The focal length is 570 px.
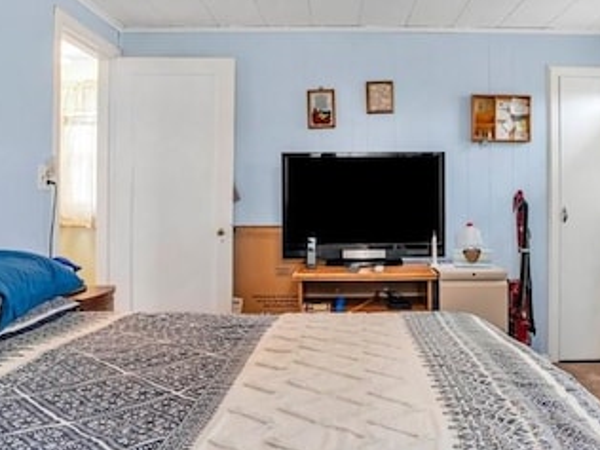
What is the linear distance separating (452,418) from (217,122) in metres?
3.05

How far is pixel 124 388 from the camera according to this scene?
1.30 m

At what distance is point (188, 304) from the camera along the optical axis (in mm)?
3795

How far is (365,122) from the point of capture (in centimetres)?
387

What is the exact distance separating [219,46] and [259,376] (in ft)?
9.98

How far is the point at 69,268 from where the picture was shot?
242 cm

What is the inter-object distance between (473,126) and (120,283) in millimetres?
2571

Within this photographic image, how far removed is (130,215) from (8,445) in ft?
9.74

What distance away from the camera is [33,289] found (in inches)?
77.2

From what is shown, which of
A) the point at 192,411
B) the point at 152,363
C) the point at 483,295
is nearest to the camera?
the point at 192,411

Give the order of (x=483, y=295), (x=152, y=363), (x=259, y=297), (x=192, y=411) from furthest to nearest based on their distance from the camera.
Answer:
(x=259, y=297)
(x=483, y=295)
(x=152, y=363)
(x=192, y=411)

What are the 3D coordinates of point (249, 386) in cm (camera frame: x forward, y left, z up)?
(129, 11, -36)

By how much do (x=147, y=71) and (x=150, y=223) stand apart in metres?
1.00

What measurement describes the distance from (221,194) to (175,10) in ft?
3.83

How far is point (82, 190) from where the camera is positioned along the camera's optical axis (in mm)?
4510

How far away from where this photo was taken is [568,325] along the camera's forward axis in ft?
12.4

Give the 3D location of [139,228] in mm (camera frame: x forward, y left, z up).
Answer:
(3847, 1034, -23)

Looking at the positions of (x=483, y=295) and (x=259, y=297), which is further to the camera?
(x=259, y=297)

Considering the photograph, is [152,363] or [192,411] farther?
[152,363]

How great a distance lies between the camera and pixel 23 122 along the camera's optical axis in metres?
2.89

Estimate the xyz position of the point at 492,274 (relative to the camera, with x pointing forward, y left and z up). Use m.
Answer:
(3.32, -1.16, -0.29)

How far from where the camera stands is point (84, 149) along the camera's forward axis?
14.5 ft
